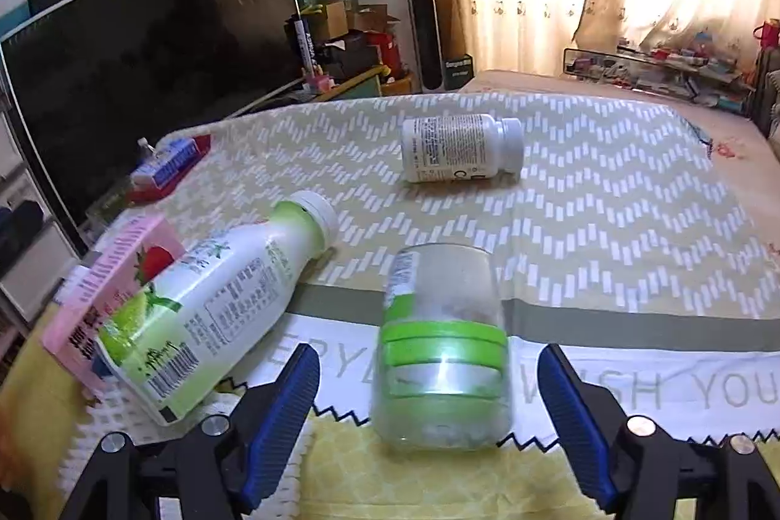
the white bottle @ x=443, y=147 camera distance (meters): 0.245
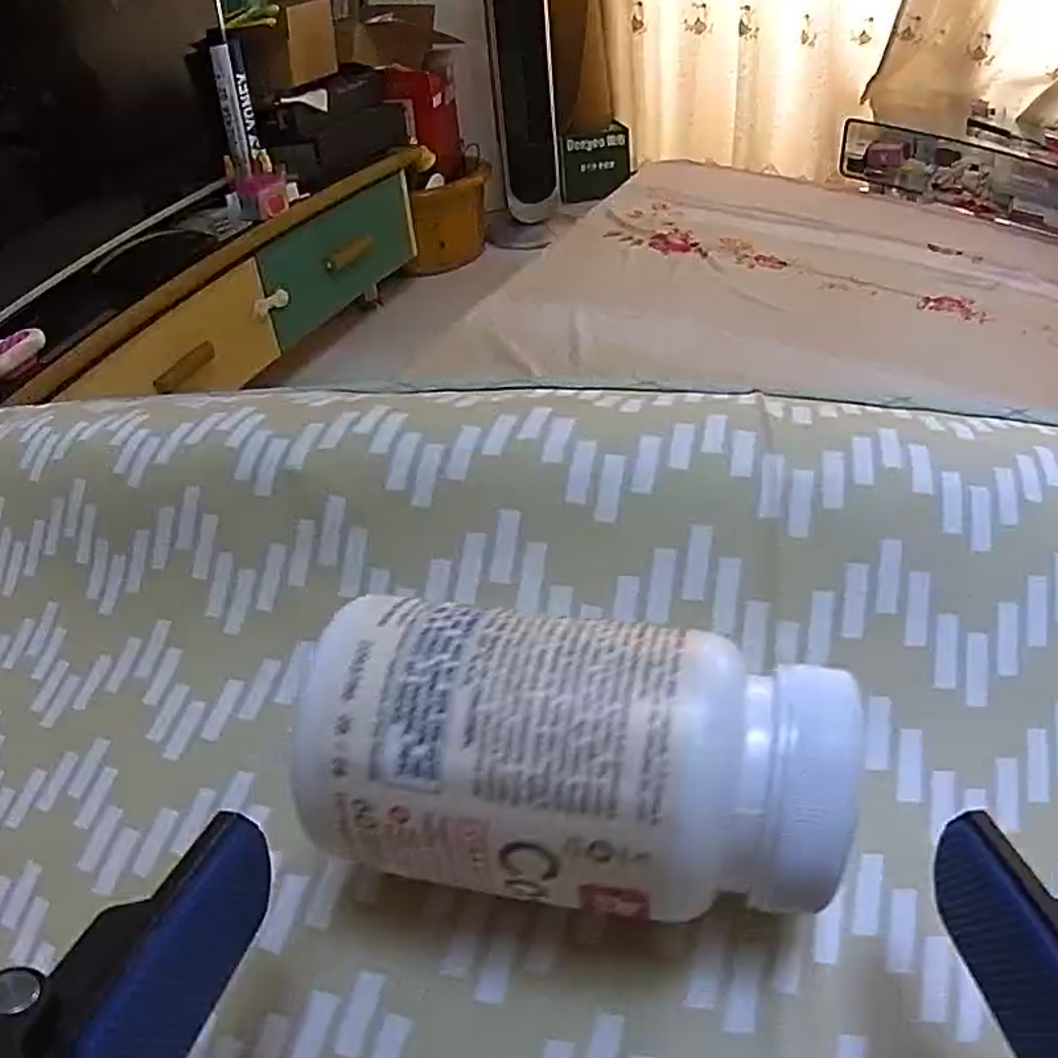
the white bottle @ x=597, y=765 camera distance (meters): 0.098
